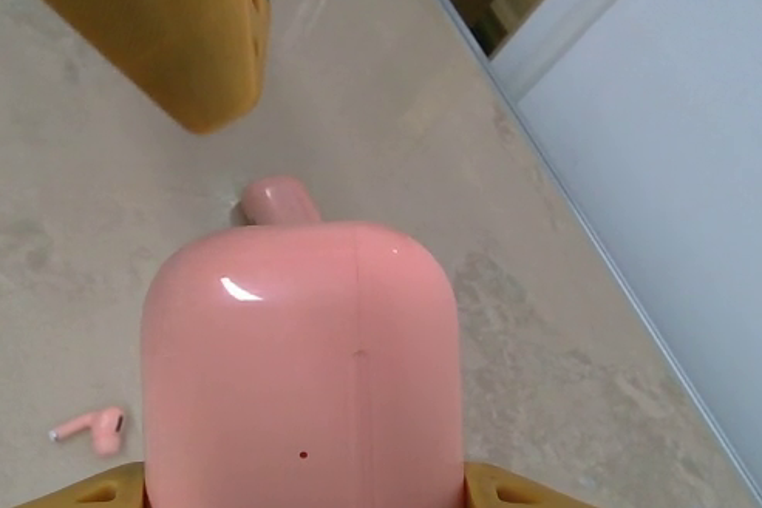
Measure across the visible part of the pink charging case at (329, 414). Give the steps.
Physical span ≈ 4.3 cm
Edge pixels: (144, 420), (460, 410)
Span in the image = √((460 - 144)² + (420 - 410)²) = 316 px
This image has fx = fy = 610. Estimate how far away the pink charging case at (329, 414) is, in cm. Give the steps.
Depth = focal length · physical span / span in the image = 610 · 4.3 / 316 = 8.3 cm
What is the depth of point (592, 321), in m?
0.489
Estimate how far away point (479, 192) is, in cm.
51.2
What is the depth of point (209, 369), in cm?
7.8
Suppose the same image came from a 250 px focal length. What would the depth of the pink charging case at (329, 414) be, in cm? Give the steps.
Depth = focal length · physical span / span in the image = 250 · 4.3 / 316 = 3.4 cm
